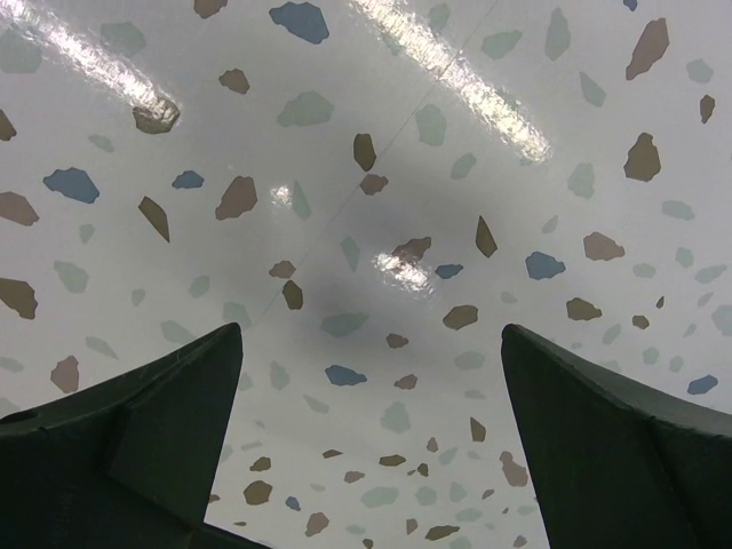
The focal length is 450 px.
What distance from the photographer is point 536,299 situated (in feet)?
0.664

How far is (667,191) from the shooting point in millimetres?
186

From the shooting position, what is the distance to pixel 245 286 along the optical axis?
189 millimetres

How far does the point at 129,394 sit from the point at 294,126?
4.37 inches

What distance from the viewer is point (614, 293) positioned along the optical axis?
20.5cm

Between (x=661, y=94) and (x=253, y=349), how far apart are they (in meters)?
0.195

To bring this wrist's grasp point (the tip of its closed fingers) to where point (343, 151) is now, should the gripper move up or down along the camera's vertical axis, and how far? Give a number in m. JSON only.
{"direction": "up", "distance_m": 0.067}

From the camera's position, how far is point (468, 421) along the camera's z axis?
0.756 ft

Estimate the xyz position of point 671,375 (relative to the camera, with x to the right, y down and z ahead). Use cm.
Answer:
(15.2, 4.8, 22.9)

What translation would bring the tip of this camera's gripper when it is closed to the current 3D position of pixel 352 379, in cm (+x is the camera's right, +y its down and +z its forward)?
(-0.9, 2.8, 6.4)

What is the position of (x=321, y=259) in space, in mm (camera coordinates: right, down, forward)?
(-22, -9, 186)

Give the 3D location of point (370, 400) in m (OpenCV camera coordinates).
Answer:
(-0.002, 0.058, 0.219)

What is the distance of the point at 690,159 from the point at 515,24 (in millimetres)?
92

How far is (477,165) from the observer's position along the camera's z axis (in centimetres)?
17.5

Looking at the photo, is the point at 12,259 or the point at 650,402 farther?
the point at 12,259

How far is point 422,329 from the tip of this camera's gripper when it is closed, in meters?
0.060

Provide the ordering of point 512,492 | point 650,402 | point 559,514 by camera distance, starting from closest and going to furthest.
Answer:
point 650,402, point 559,514, point 512,492

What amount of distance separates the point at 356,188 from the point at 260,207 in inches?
1.50

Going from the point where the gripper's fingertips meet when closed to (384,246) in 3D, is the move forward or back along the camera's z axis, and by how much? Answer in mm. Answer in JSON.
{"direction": "forward", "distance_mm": 37}

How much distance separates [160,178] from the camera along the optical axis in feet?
0.549

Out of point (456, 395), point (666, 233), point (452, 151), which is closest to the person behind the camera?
point (452, 151)

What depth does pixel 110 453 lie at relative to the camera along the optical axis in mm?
76

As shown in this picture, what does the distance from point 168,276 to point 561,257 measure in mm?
166

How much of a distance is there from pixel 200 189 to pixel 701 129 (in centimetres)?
19.7

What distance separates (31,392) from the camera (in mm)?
202

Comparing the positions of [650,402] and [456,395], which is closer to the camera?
[650,402]
